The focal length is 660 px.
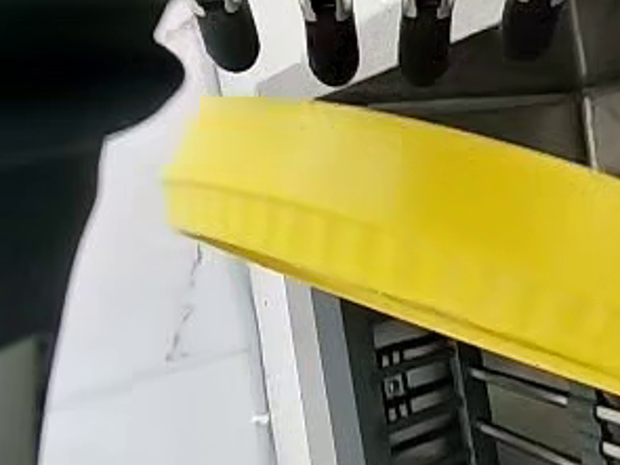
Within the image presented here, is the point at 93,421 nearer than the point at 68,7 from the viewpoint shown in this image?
No

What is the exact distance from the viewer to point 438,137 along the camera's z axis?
0.133 m

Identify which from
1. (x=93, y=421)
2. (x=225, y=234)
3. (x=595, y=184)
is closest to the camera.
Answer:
(x=595, y=184)

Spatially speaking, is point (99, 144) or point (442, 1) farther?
point (442, 1)

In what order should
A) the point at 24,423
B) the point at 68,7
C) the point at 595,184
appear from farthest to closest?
the point at 595,184 > the point at 24,423 > the point at 68,7

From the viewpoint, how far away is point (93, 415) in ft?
1.560

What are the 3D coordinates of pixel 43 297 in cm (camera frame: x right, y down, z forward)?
(-2.7, 0.6, 7.1)

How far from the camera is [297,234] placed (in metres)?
0.147

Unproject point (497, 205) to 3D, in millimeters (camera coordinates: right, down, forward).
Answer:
(37, -5, 128)

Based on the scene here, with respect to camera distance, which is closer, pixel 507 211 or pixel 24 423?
pixel 24 423

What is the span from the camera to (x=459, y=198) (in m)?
0.129

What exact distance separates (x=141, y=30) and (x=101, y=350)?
1.442 ft

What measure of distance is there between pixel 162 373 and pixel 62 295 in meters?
0.435

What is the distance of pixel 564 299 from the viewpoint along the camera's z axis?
0.126 meters

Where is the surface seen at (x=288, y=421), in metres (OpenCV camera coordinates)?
(-0.015, 0.145, 0.533)

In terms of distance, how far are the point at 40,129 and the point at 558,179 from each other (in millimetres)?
100

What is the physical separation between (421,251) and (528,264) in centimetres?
2.1

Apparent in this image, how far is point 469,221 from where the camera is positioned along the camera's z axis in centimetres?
12.9

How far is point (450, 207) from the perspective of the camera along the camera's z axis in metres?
0.129

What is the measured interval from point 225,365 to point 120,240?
0.394 feet

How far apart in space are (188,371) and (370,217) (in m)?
0.392

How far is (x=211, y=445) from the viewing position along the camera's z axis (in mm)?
510

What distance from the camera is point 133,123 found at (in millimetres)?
68
